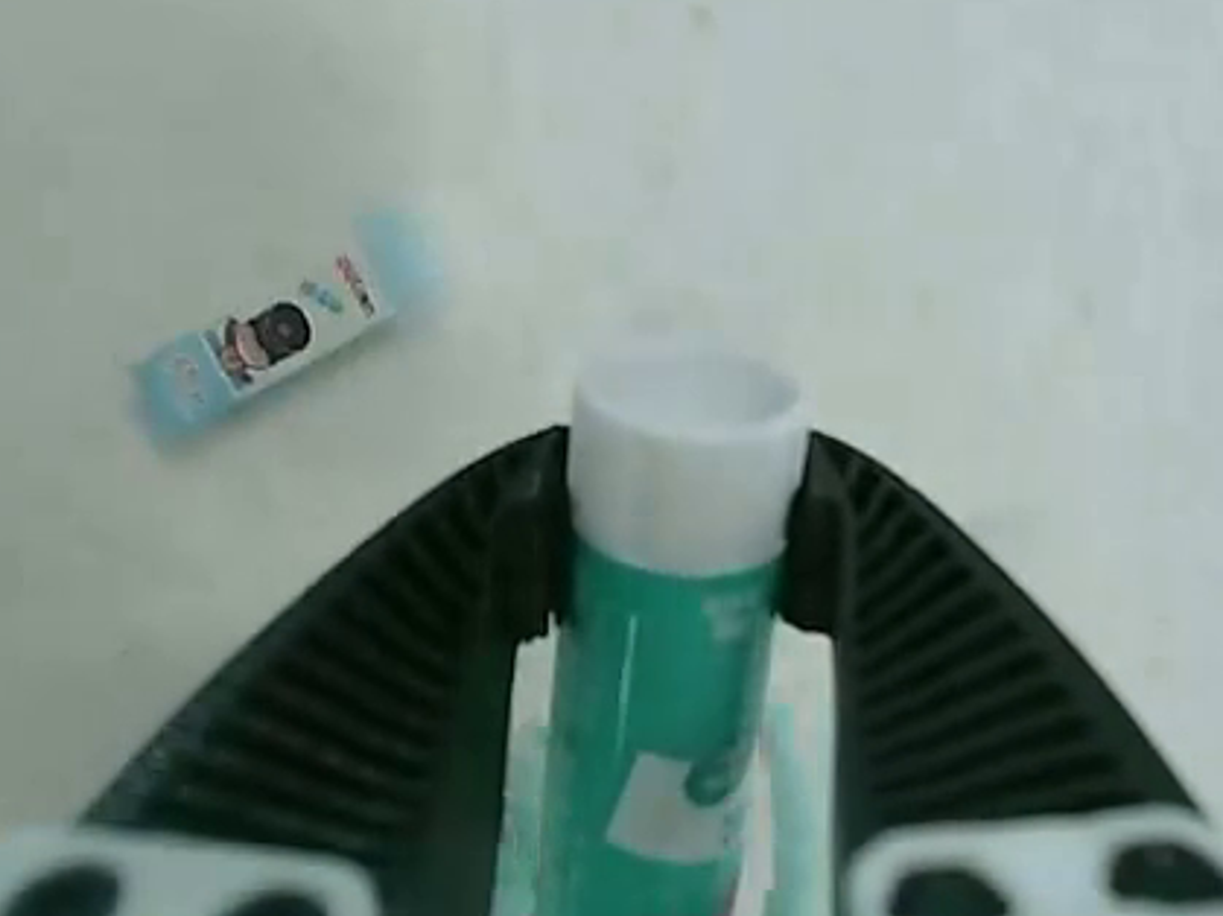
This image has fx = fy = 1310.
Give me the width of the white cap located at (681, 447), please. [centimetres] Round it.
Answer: 2cm.
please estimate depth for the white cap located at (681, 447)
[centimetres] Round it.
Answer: 11cm.
